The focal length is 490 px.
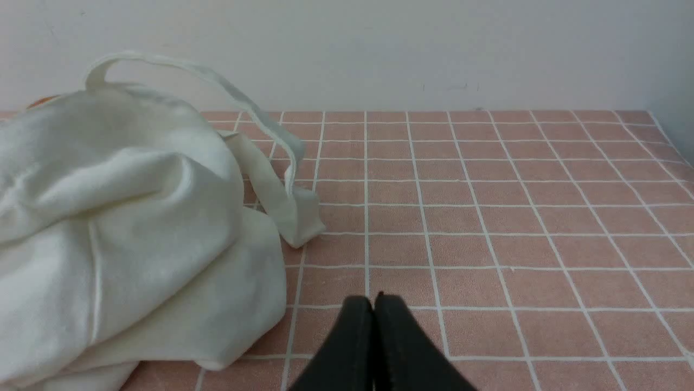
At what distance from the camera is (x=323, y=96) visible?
55.9 centimetres

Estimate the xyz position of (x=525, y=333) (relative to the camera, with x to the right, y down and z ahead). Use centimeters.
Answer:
(11.6, 8.7, 32.1)

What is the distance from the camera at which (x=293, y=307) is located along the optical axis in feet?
1.10

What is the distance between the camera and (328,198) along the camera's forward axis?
431 mm

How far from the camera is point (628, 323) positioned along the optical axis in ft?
1.09

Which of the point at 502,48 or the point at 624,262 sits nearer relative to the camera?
the point at 624,262

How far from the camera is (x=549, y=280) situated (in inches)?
14.21

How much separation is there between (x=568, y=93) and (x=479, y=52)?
4.96 inches

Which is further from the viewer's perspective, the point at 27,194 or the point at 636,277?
the point at 636,277

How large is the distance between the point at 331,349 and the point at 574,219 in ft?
1.28

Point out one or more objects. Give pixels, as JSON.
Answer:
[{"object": "bag", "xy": [120, 227]}]

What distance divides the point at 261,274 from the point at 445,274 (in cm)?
13.8

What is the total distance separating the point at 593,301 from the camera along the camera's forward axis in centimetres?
34.5

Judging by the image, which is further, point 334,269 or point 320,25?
point 320,25

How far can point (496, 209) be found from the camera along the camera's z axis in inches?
16.91

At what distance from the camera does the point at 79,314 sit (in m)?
0.23

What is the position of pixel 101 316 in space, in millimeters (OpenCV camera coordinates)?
(-114, 54, 229)

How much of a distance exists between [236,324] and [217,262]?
37 millimetres
